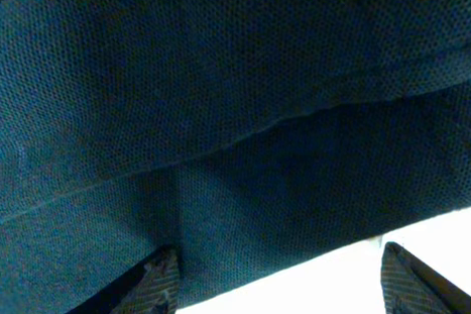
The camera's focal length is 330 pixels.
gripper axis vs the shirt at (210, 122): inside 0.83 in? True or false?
false
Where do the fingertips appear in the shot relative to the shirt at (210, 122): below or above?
below
